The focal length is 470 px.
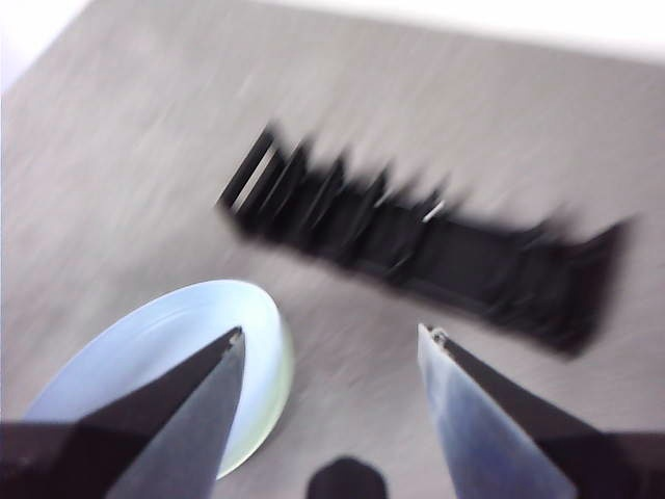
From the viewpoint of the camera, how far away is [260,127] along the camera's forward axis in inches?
26.58

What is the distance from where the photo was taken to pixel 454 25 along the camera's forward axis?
0.697 meters

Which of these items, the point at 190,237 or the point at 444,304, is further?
the point at 190,237

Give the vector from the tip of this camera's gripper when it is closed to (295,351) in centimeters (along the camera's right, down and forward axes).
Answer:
(-4.9, 8.7, 37.6)

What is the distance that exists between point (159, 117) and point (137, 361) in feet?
1.274

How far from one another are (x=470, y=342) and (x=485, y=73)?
38.1 centimetres

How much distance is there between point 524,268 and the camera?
19.05 inches

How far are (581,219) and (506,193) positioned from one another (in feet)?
0.279

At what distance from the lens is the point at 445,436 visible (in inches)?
4.49

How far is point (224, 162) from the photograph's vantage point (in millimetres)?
656

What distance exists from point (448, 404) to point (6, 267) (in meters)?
0.702

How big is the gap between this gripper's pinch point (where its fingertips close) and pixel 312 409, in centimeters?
37.2

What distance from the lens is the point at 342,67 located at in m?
0.701

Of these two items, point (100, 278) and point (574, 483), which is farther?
point (100, 278)

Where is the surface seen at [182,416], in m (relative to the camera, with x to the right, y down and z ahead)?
(-0.029, 0.031, 0.085)

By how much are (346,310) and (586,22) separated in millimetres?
493

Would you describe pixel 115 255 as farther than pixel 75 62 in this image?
No

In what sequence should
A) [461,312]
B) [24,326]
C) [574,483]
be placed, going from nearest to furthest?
[574,483]
[461,312]
[24,326]

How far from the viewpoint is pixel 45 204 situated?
673mm

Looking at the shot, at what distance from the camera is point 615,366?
449 millimetres

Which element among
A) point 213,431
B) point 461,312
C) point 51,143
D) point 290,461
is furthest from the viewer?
point 51,143

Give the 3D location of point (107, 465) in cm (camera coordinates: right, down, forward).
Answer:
(-3.1, 2.9, 6.3)

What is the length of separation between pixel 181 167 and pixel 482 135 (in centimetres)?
41.3

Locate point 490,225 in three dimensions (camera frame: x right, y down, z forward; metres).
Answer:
(0.172, -0.026, 0.537)

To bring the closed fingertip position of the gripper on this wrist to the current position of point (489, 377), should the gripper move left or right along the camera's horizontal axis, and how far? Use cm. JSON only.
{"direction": "right", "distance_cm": 3.2}

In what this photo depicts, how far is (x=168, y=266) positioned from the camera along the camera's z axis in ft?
1.934

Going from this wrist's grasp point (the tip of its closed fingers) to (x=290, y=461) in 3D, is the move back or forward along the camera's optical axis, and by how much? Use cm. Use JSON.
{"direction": "forward", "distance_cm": 32.4}
